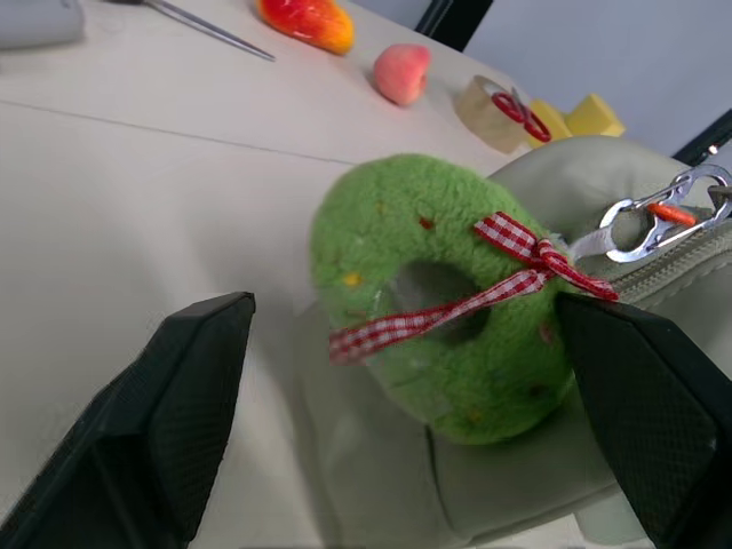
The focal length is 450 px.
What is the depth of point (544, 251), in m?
0.10
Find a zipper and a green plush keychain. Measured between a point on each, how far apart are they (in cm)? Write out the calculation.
Zipper: at (705, 246), depth: about 10.6 cm
Green plush keychain: at (403, 212), depth: about 10.3 cm
Offset in the image plane: about 7.2 cm
Depth offset = 10.6 - 10.3 = 0.3 cm
Total distance = sqrt(offset in the image plane^2 + depth offset^2) = sqrt(7.2^2 + 0.3^2) = 7.2 cm
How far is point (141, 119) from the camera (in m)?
0.26
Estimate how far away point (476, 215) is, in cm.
10.2
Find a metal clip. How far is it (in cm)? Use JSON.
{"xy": [659, 237], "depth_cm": 11.3}
